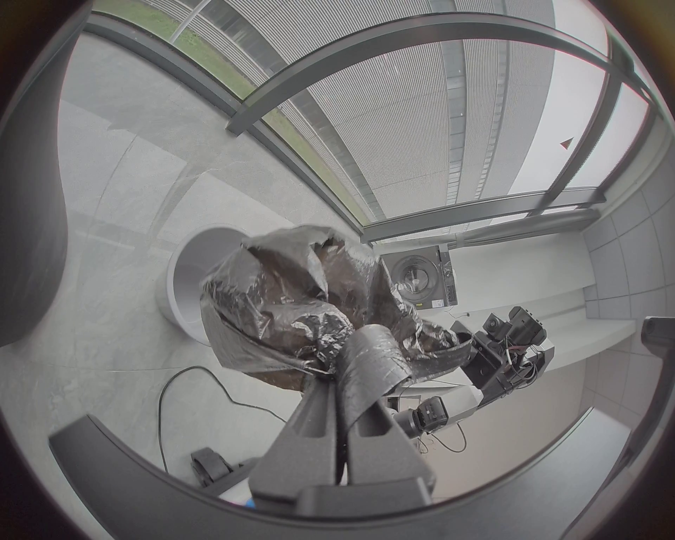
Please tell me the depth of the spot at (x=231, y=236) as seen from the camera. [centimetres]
It's 30.9 centimetres away.

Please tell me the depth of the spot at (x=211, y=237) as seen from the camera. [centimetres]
It's 28.1 centimetres away.

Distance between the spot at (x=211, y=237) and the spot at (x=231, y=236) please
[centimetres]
3.8 centimetres or so.

